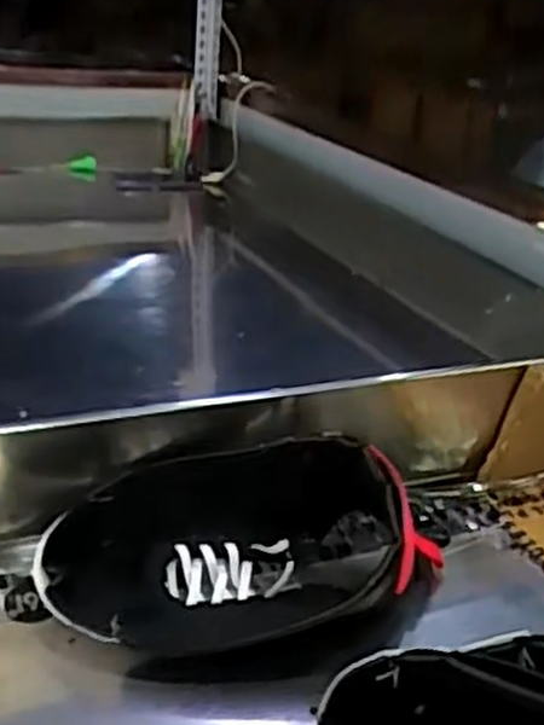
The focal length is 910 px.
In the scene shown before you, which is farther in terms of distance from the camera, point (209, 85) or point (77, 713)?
point (209, 85)

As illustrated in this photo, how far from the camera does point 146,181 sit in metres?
1.806

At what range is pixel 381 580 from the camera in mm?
538

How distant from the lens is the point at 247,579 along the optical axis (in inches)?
24.51

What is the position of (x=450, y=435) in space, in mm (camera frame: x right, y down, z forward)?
(145, 60, 743)

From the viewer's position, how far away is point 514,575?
0.650m

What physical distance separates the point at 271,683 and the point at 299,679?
0.017 meters

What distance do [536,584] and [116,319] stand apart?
60.4cm

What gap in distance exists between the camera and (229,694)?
0.529 meters

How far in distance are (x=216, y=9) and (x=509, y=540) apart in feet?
4.626

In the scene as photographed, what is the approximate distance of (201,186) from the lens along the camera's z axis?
1758mm

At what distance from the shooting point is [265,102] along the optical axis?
172.9 cm

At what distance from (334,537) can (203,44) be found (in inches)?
52.09

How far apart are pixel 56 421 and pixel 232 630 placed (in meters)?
0.172

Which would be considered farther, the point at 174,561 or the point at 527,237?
the point at 527,237

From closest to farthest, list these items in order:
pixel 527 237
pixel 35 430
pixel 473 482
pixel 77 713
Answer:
pixel 77 713 < pixel 35 430 < pixel 473 482 < pixel 527 237

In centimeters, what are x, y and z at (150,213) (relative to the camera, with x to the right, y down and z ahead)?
(-25.2, -30.9, 190.9)

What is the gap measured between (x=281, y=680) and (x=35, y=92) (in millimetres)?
1505

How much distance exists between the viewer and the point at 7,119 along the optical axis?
1.764m

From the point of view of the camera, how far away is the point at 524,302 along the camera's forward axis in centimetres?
135.7

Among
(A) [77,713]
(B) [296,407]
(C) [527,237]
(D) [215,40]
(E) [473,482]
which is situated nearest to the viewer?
(A) [77,713]

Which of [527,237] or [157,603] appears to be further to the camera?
[527,237]

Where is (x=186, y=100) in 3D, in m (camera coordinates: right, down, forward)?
(-0.163, -0.500, 1.771)
